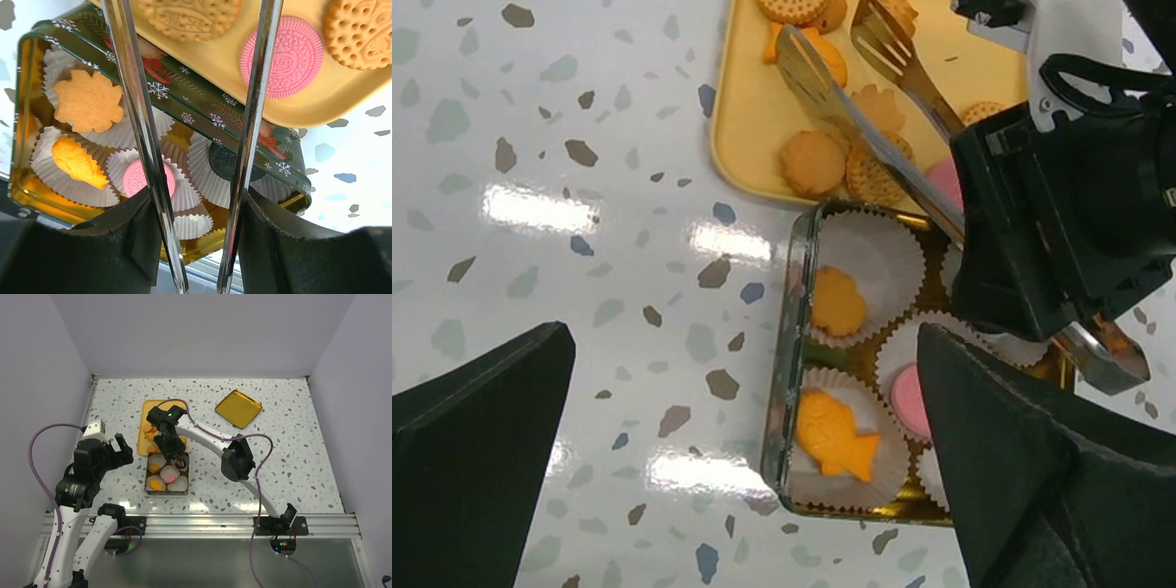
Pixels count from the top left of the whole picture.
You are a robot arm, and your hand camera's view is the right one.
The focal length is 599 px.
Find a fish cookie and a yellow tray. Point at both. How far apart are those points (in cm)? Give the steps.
Fish cookie: at (836, 436), depth: about 34.2 cm
Yellow tray: at (735, 93), depth: about 37.9 cm
Difference in the image plane: about 21.3 cm
Depth difference = 37.9 - 34.2 = 3.7 cm
Straight-line distance = sqrt(difference in the image plane^2 + depth difference^2) = sqrt(21.3^2 + 3.7^2) = 21.6 cm
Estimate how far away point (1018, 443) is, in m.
0.089
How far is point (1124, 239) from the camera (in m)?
0.231
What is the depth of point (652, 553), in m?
0.331
